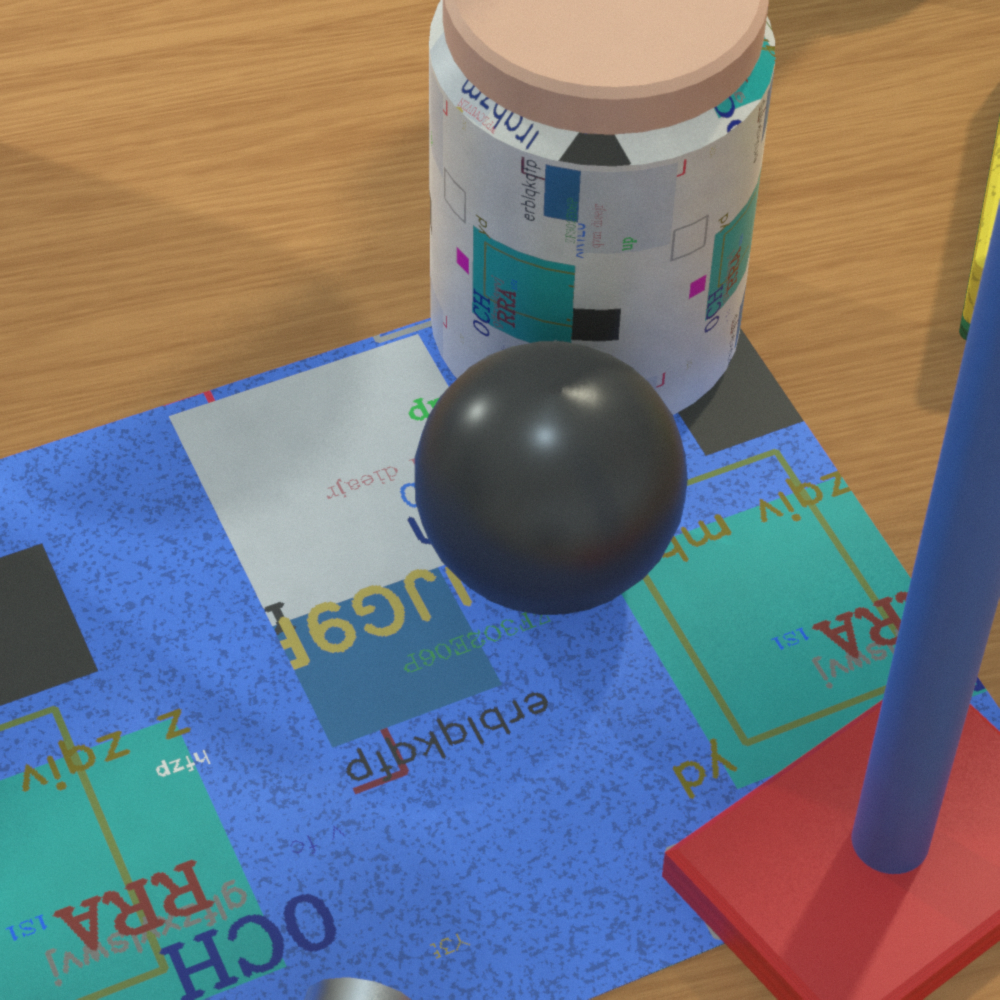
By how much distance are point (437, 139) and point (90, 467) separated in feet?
0.420

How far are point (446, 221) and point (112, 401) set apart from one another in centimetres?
10.8

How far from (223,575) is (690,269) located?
140 mm

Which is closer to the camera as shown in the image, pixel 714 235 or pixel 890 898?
pixel 890 898

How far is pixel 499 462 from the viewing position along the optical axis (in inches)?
24.44

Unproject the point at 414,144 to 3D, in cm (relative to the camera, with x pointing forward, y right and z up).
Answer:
(76.9, -2.5, 10.2)

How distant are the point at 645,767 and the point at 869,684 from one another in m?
0.061

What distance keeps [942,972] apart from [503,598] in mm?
135

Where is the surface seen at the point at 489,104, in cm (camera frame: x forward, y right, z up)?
(62.5, -0.2, 9.3)

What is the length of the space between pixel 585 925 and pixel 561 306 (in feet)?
0.500

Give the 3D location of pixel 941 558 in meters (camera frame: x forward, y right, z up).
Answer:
(0.516, 0.085, -0.011)

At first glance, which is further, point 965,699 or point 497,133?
point 497,133

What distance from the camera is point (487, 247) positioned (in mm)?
655

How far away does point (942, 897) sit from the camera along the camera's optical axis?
0.603 metres

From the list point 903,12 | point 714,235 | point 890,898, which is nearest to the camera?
point 890,898

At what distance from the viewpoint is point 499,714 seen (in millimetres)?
649

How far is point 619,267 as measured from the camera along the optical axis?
647 mm

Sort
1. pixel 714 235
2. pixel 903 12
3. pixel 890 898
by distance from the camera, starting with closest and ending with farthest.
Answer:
pixel 890 898, pixel 714 235, pixel 903 12

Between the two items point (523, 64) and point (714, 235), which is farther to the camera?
point (714, 235)

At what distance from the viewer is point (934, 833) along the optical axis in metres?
0.613

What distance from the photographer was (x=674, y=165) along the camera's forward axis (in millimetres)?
623

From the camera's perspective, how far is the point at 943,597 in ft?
1.718

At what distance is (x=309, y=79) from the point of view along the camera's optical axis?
2.576 ft
